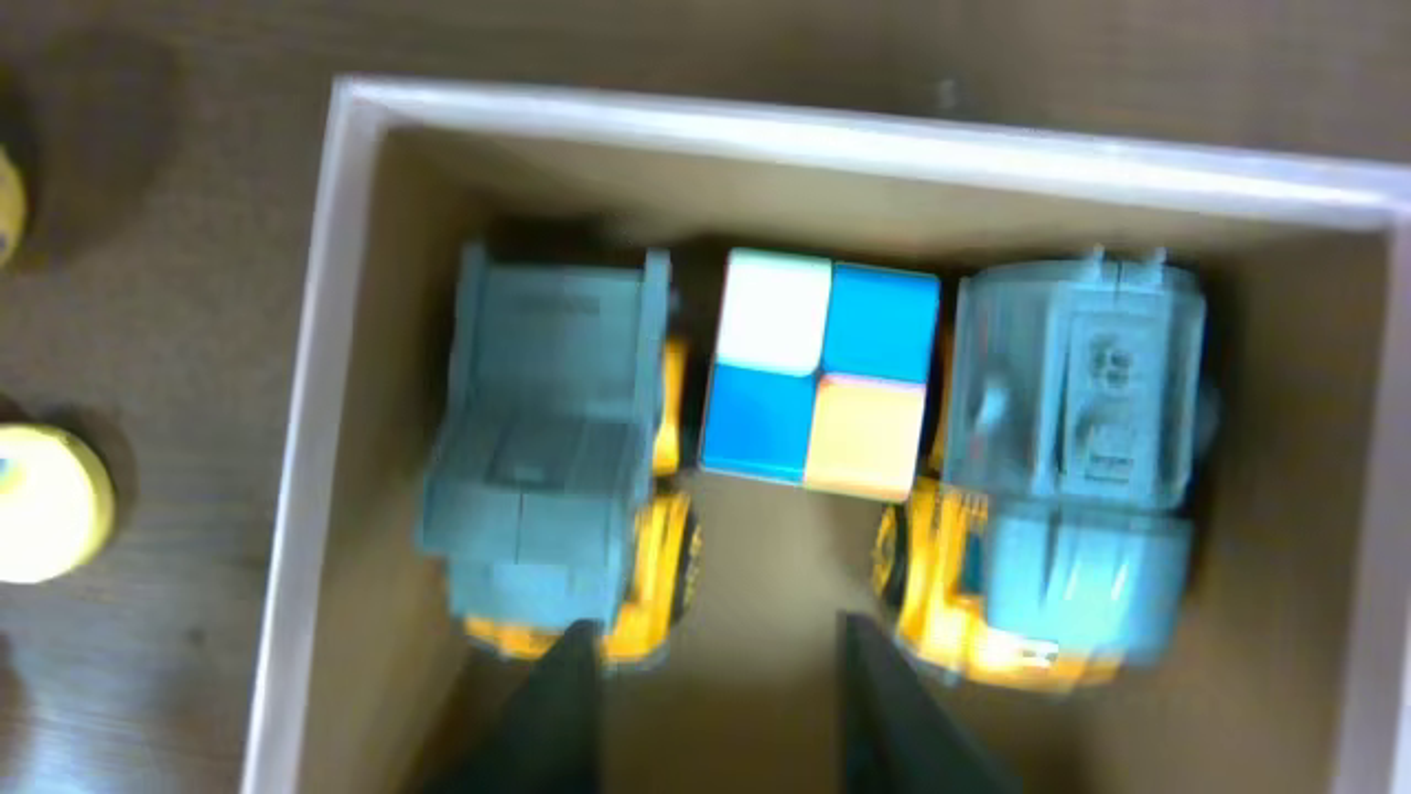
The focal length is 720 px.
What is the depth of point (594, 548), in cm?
14.7
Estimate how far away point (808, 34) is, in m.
0.225
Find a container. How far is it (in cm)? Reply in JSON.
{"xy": [1266, 709], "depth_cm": 13.5}
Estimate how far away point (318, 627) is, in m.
0.129
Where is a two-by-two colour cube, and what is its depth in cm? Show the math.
Position in the image: (821, 371)
Opposite edges: (803, 484), (838, 262)
Apparent span = sqrt((838 - 803)**2 + (484 - 262)**2) = 225 px
Physical span ~ 5.3 cm
Distance from the camera = focal length * physical span / apparent span = 720 * 5.3 / 225 = 17.0 cm
